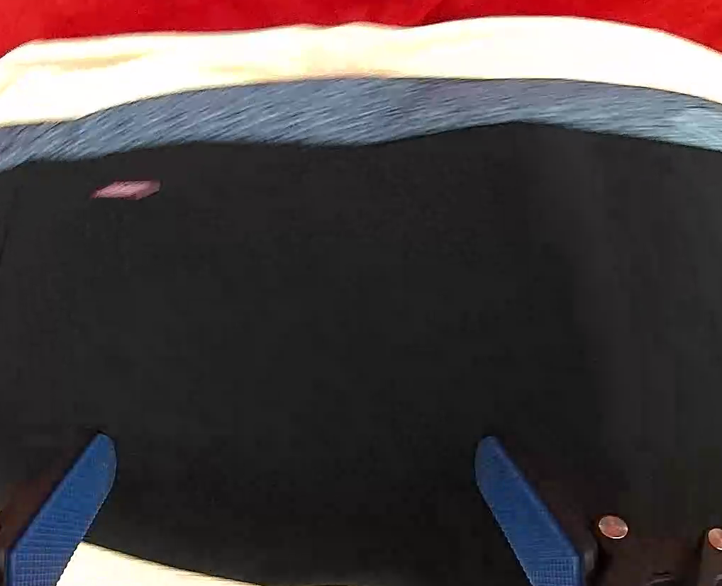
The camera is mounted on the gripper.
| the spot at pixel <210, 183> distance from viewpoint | 16 centimeters |
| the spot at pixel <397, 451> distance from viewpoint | 13 centimeters |
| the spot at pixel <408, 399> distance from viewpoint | 14 centimeters |
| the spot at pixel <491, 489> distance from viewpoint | 10 centimeters |
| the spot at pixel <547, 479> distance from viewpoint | 8 centimeters |
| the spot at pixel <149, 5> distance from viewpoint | 18 centimeters |
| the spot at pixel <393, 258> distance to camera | 15 centimeters |
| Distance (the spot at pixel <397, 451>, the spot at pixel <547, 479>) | 6 centimeters |
